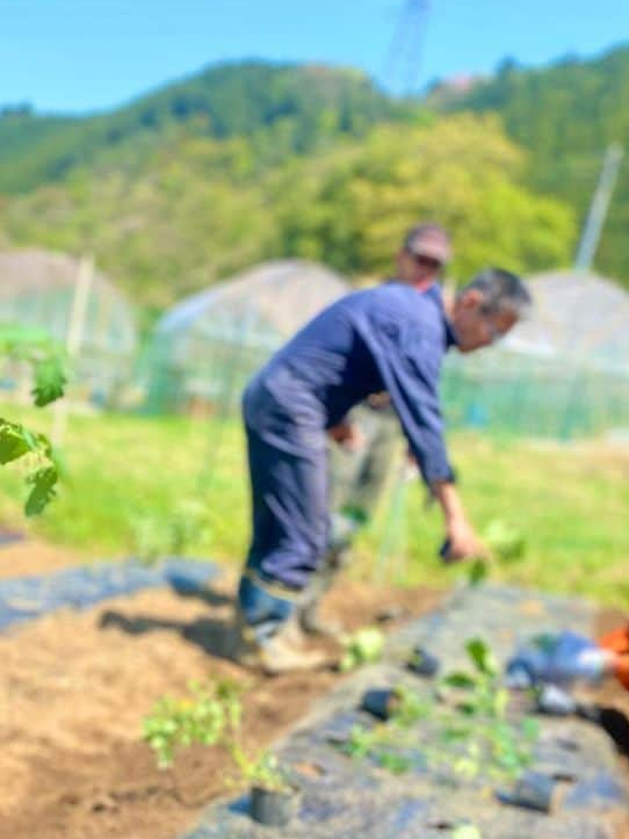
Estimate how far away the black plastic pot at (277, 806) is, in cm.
266.8
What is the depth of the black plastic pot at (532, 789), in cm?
309.8
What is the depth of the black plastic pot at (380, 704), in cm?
372.7
